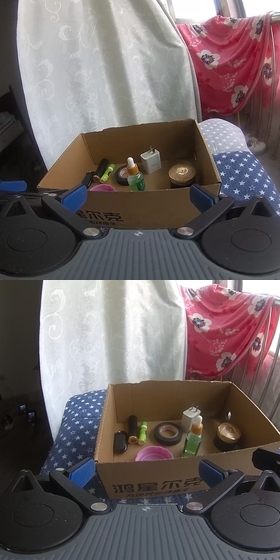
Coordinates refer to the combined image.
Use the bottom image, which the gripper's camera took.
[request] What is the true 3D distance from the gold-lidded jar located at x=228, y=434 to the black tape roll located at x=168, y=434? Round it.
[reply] Approximately 14 centimetres
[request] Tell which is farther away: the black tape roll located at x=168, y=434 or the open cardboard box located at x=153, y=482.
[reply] The black tape roll
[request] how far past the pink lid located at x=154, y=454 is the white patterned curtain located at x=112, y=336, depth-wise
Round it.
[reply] Approximately 46 centimetres
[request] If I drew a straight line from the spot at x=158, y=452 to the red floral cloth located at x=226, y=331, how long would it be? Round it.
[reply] Approximately 119 centimetres
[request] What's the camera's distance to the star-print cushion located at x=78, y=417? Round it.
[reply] Approximately 43 centimetres
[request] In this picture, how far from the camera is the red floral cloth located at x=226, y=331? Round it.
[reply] Approximately 100 centimetres
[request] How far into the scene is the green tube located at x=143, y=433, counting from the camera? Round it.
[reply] Approximately 36 centimetres
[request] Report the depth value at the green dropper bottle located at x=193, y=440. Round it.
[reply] Approximately 29 centimetres
